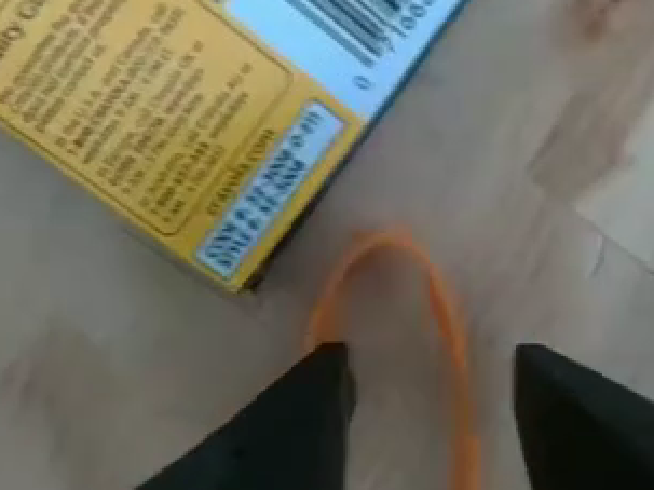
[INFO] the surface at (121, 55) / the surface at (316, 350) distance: 4.8 centimetres
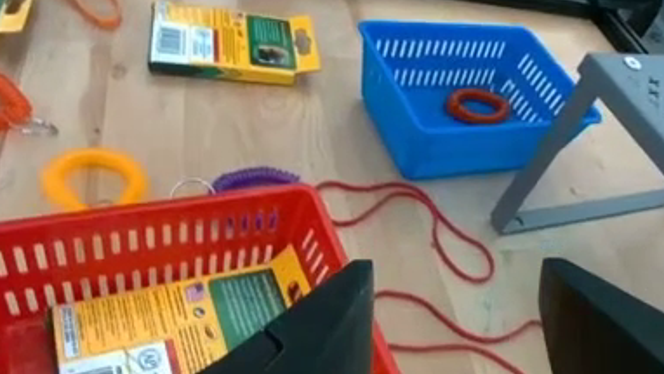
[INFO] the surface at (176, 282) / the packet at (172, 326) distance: 2.3 centimetres
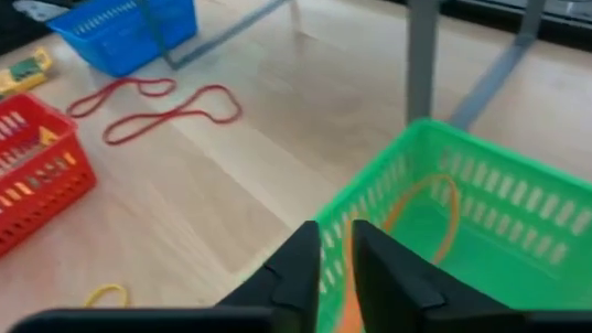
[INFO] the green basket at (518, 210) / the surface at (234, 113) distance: 24.4 centimetres
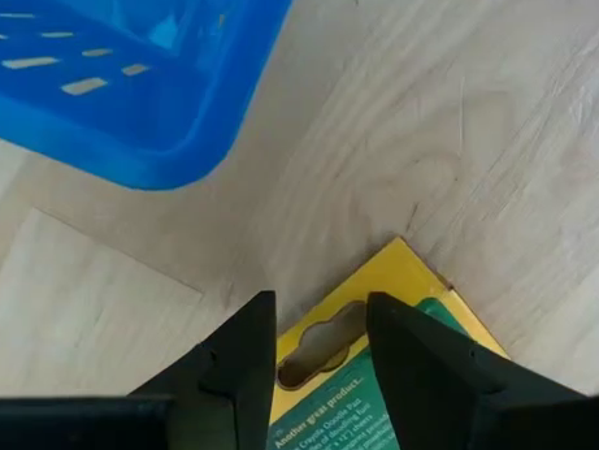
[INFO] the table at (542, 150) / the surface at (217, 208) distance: 8.4 centimetres
